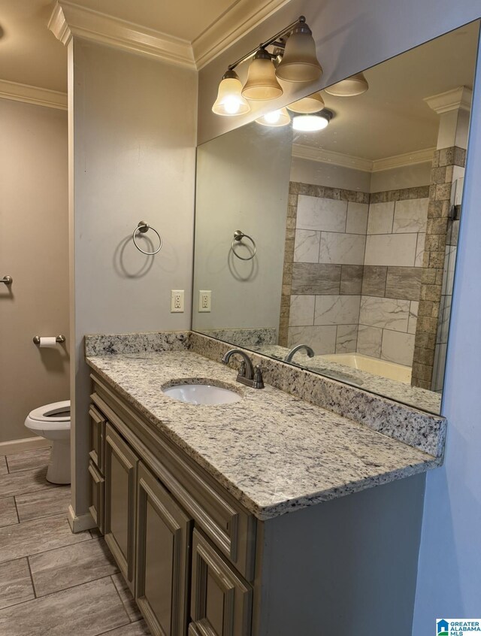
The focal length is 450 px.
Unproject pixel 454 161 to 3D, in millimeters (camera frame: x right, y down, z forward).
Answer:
(523, -383, 1095)

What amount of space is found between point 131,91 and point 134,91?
1 centimetres

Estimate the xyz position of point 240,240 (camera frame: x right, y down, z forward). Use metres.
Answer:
(0.00, -0.36, 2.09)

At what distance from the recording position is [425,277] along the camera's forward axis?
118 centimetres

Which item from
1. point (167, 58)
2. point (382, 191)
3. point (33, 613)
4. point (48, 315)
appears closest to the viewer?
point (382, 191)

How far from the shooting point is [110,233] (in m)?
2.08

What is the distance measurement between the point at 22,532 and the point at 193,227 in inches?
66.9

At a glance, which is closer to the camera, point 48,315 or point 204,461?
point 204,461

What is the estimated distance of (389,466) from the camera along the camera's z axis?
1.05 meters

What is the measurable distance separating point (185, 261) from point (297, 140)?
2.90 feet

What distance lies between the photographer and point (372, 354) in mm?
1362

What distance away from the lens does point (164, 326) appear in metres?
2.28

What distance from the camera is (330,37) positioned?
1.44 meters

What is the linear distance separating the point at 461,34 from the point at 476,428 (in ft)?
3.06

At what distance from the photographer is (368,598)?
1.09 meters

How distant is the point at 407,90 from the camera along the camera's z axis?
123cm

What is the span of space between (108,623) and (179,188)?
1875 mm

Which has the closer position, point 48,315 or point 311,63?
point 311,63

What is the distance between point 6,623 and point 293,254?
170 cm

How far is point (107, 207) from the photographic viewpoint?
2.06 metres

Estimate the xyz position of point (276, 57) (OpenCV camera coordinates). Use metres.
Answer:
(0.13, -0.92, 1.58)

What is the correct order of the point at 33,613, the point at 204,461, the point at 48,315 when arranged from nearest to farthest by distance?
1. the point at 204,461
2. the point at 33,613
3. the point at 48,315
